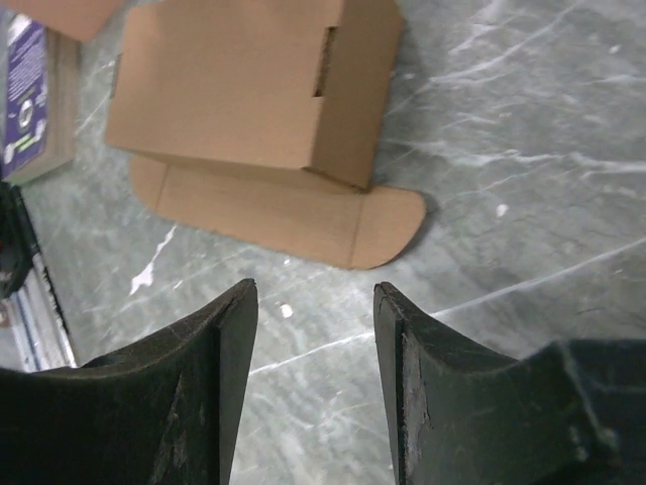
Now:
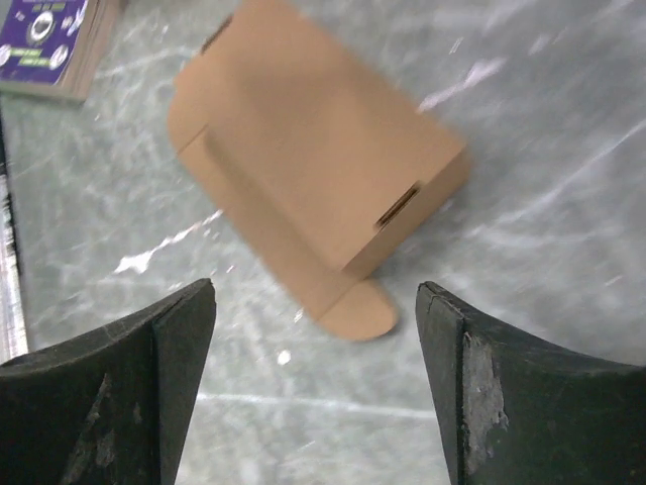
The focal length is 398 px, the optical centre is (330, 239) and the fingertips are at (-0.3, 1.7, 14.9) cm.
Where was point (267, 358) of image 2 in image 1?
[273, 318]
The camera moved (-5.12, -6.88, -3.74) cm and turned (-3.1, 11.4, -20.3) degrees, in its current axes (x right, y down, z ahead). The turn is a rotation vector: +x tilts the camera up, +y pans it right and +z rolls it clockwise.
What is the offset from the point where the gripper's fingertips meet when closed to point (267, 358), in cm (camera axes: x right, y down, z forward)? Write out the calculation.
Match in image 1: (273, 318)
Lens distortion: small
With the camera's turn undone = (273, 318) rotated by (3.1, -11.4, 20.3) degrees = (169, 260)
Parallax in x = 169 - 267 = -98 px
Pixels from centre = 169 - 330 = -161 px
Depth = (focal length · move right - pixels from centre · move ahead) / parallax = (398 · (-5.12) - (-161) · (-3.74)) / (-98) = (-2037.76 - 602.14) / (-98) = -2639.9 / (-98) = 26.9 cm
Right of the camera = (x - centre x) · depth / focal length = (267 - 330) · 26.9 / 398 = -4.3 cm
Down from the camera = (y - centre y) · depth / focal length = (358 - 239) · 26.9 / 398 = 8.0 cm
From the fingertips = (right, down, depth) - fingertips = (-4.3, 8.0, 26.9) - (-0.3, 1.7, 14.9) = (-4.0, 6.3, 12.0) cm
Is that point where the fingertips would close? no
